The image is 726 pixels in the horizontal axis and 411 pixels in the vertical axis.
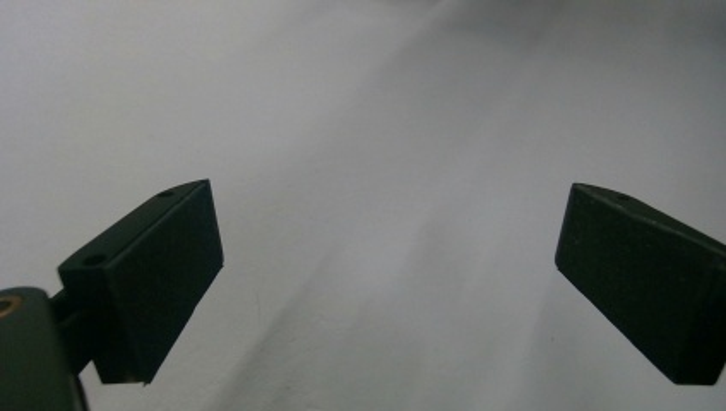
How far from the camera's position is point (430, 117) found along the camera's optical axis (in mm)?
199

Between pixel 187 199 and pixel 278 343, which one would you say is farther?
pixel 278 343

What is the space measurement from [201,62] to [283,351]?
0.179m

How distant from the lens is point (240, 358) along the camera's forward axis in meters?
0.125

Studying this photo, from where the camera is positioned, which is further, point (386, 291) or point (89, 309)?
point (386, 291)

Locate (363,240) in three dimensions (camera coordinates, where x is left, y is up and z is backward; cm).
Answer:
(0.0, -1.4, -15.4)

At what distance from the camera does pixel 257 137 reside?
0.186 m

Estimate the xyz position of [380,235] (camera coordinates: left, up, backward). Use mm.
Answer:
(-7, -12, -155)

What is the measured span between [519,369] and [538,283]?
0.116ft

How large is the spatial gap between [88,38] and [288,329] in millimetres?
233

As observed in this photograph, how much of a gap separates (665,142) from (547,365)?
0.147 meters

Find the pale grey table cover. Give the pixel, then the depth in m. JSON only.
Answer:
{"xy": [360, 129], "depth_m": 0.192}

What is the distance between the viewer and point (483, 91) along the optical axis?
21.4 centimetres

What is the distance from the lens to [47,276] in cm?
13.9

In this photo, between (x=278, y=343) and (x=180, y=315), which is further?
(x=278, y=343)

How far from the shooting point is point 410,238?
155 mm

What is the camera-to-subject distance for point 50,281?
0.450 feet

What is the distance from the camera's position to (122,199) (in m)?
0.161
